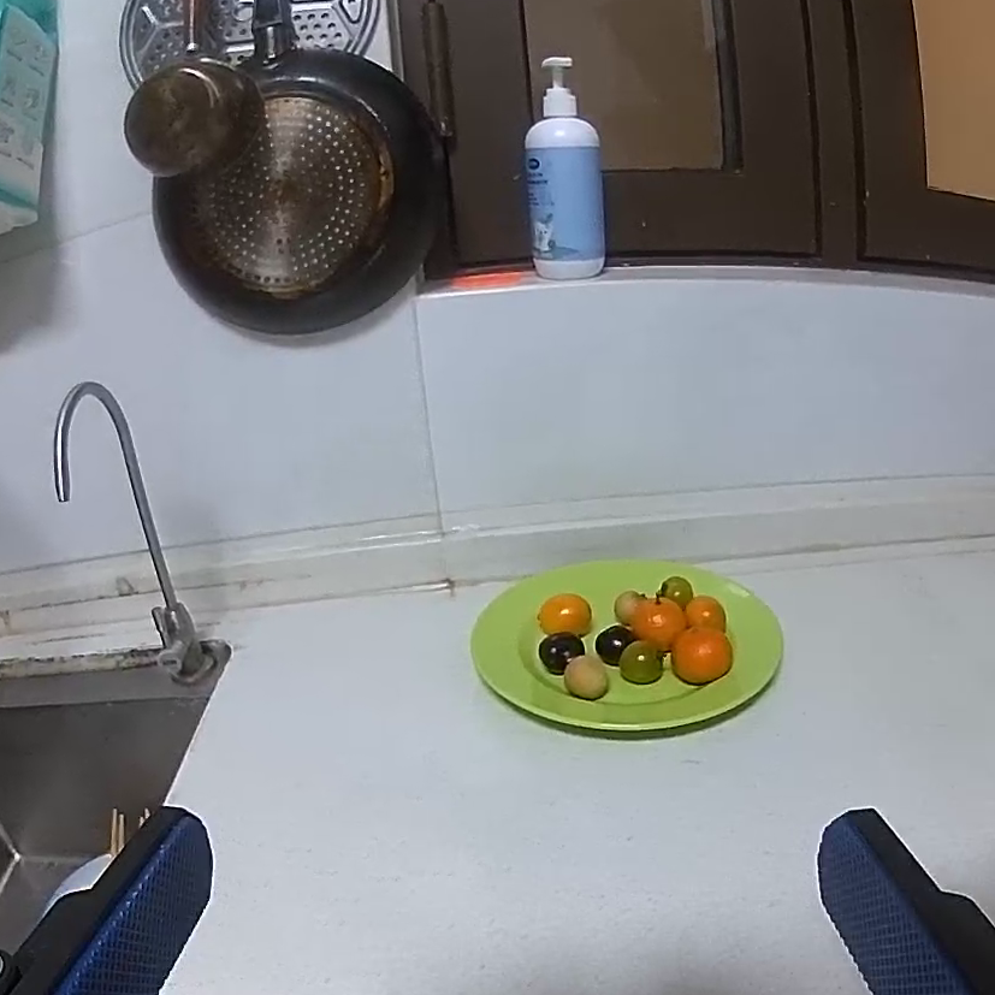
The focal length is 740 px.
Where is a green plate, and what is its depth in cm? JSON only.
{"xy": [734, 696], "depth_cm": 44.1}
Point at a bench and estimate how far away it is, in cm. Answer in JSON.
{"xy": [523, 930], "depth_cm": 32.5}
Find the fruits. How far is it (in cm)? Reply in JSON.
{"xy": [637, 638], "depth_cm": 50.5}
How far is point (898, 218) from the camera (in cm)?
56.5
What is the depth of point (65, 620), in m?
0.624
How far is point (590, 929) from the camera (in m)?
0.323
